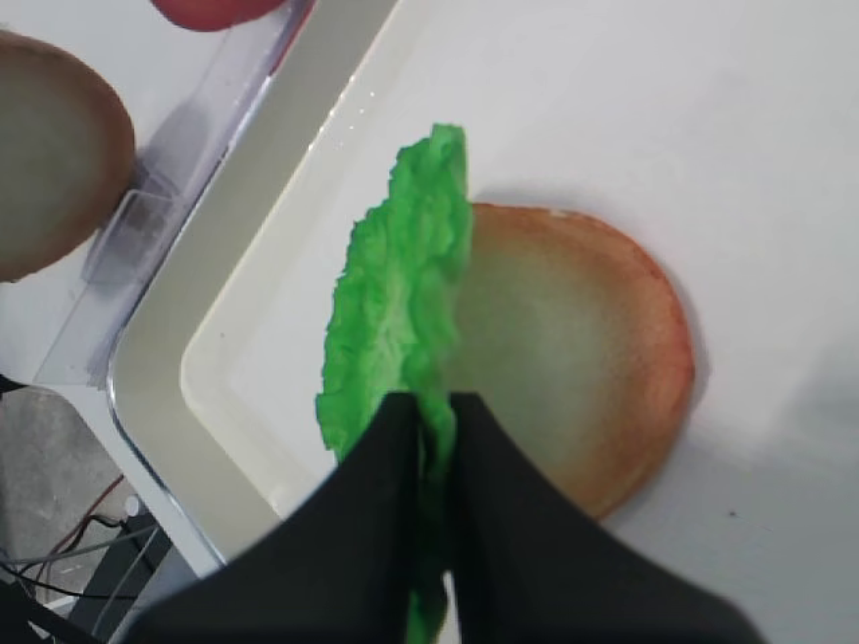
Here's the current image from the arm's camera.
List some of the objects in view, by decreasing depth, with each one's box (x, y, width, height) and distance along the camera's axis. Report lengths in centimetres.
- clear plastic container: [0, 0, 313, 386]; 27.0 cm
- white tray: [107, 0, 288, 573]; 24.4 cm
- round bread slice: [0, 31, 134, 251]; 23.6 cm
- white tray: [181, 0, 678, 644]; 17.8 cm
- round bread slice: [450, 204, 244, 314]; 17.3 cm

